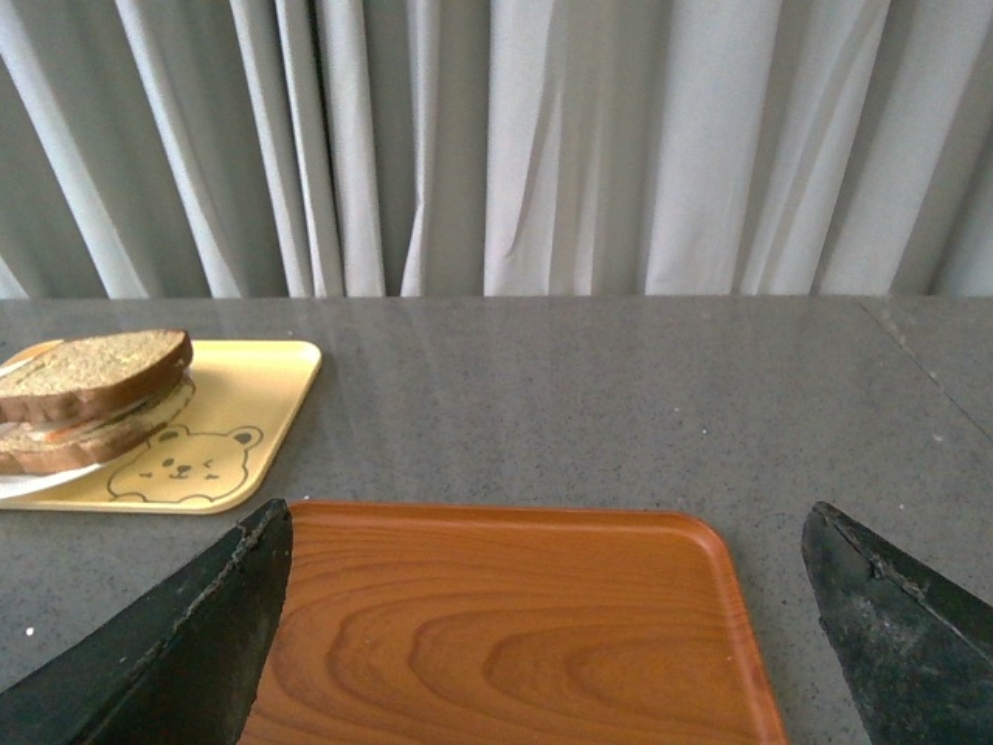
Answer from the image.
Q: How much should the hand move in the plane normal to the approach direction to point right at the wooden tray located at (439, 624) in centimetres? A rough figure will do.
A: To aim the arm at the wooden tray located at (439, 624), jog it 4 cm to the left and 23 cm down.
Q: how far in front of the tool tip is the wooden tray located at (439, 624), along the approach
Report lengths in centimetres. A rough figure will do.
A: Measured along the approach axis, the fingertips are short of the wooden tray located at (439, 624) by 16 cm.
